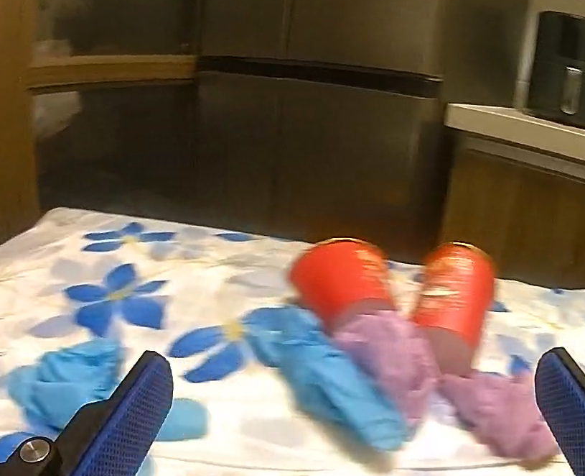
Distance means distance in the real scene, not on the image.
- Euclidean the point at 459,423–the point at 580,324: 24.4cm.
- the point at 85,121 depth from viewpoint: 108.8cm.
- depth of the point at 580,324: 38.6cm.
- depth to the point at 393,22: 76.5cm.
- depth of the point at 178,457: 21.1cm.
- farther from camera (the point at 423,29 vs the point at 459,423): The point at 423,29.
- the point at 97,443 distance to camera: 7.4cm.
